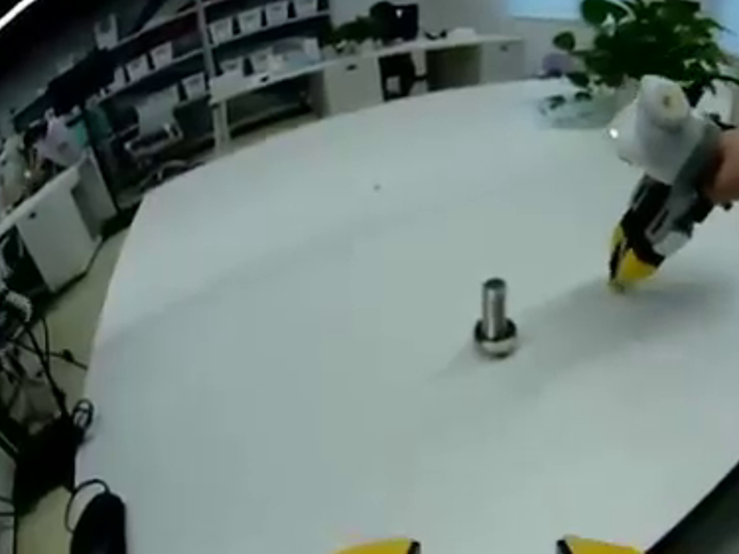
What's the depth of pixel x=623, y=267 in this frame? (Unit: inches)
13.4 inches
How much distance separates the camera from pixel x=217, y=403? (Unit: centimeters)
37.1 centimeters
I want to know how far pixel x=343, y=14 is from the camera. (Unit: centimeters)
436.1 centimeters
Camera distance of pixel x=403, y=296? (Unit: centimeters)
42.8 centimeters
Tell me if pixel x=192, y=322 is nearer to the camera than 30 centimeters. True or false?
false
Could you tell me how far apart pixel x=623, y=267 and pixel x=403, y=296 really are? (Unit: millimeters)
221 millimeters
